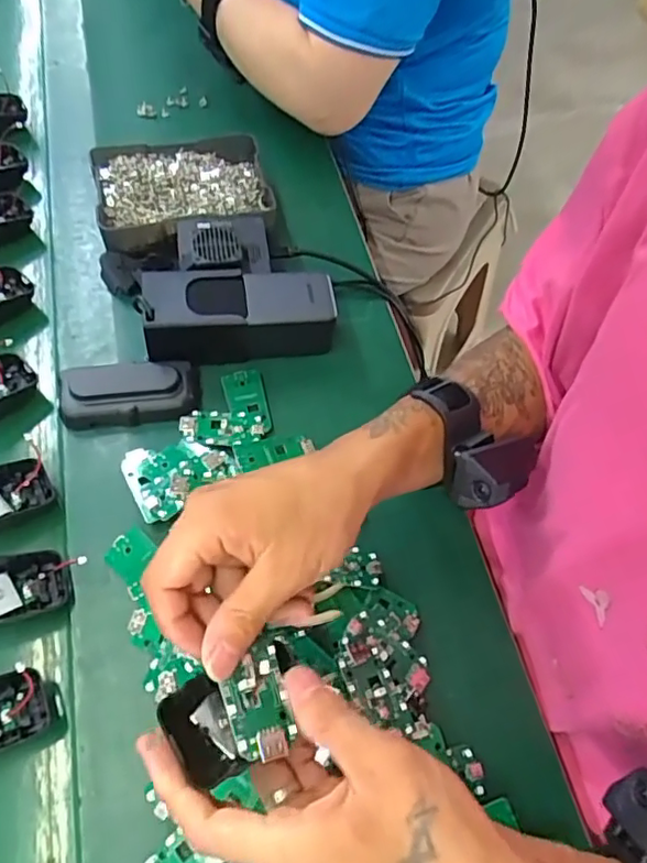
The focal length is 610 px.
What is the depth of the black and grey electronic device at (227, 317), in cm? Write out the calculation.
Endpoints: (144, 320), (337, 320)
True span ≈ 16.1 cm
Span in the image = 337 − 144 = 193 px
Depth = focal length × true span ÷ span in the image = 610 × 16.1 ÷ 193 = 50.9 cm
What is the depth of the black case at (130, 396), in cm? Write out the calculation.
Endpoints: (59, 400), (200, 388)
True span ≈ 11.3 cm
Span in the image = √((200 − 59)² + (400 − 388)²) = 142 px
Depth = focal length × true span ÷ span in the image = 610 × 11.3 ÷ 142 = 48.5 cm
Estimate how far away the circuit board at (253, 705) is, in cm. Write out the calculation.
Endpoints: (264, 632), (271, 760)
True span ≈ 6.0 cm
Span in the image = √((271 − 264)² + (760 − 632)²) = 128 px
Depth = focal length × true span ÷ span in the image = 610 × 6.0 ÷ 128 = 28.6 cm
